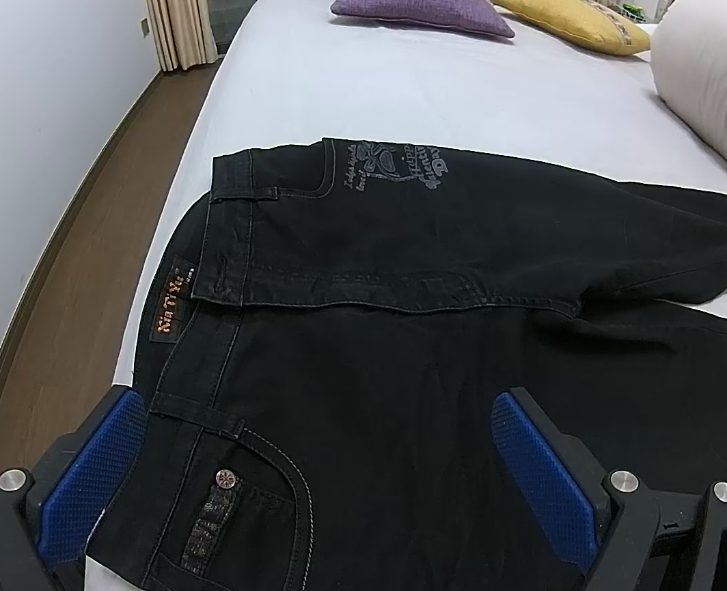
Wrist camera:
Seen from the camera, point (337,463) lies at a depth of 174 mm.
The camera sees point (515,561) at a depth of 147 mm.
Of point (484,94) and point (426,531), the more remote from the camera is point (484,94).
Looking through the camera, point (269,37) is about 750 mm away.
